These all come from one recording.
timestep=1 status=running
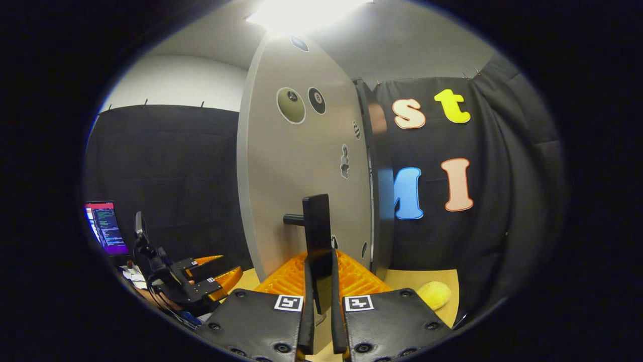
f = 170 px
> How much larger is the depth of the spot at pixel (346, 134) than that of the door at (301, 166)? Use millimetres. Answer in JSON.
{"answer_mm": 126}
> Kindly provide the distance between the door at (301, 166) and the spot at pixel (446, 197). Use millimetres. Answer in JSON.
{"answer_mm": 809}
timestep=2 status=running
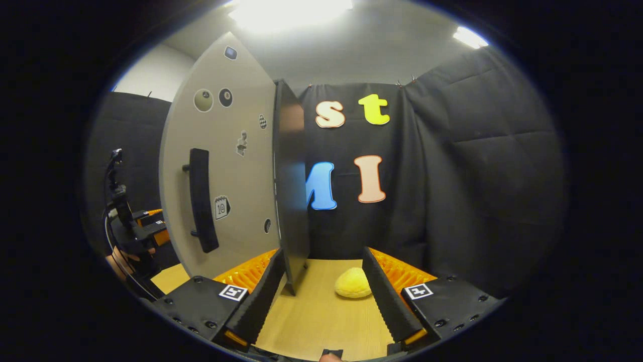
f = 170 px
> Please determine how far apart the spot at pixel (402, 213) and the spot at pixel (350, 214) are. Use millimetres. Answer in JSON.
{"answer_mm": 301}
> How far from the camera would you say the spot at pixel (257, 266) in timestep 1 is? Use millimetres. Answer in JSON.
{"answer_mm": 110}
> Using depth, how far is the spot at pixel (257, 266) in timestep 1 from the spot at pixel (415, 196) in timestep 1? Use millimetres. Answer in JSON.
{"answer_mm": 789}
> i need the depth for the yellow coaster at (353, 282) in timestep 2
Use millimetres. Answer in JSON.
{"answer_mm": 468}
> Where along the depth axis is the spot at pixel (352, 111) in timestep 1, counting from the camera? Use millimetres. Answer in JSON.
{"answer_mm": 346}
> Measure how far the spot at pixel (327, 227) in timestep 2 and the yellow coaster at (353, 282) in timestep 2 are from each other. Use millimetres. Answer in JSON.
{"answer_mm": 446}
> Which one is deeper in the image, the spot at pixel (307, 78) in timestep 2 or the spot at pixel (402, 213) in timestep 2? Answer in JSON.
{"answer": "spot at pixel (307, 78) in timestep 2"}
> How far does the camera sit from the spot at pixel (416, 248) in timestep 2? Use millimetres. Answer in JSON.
{"answer_mm": 792}
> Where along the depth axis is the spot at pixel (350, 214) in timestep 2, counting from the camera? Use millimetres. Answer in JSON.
{"answer_mm": 882}
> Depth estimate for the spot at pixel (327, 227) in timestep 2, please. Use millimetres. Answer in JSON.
{"answer_mm": 891}
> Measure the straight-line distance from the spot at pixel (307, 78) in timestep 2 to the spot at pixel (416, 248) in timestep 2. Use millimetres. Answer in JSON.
{"answer_mm": 1566}
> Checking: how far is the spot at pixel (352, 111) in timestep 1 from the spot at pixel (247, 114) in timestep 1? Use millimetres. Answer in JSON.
{"answer_mm": 304}
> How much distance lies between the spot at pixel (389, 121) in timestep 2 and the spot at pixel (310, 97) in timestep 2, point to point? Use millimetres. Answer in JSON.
{"answer_mm": 550}
